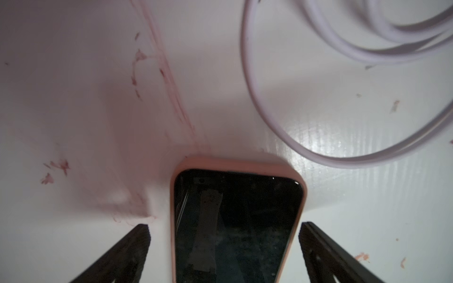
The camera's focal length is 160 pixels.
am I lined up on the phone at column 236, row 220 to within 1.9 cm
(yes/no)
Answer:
Yes
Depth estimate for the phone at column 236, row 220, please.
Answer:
9 cm
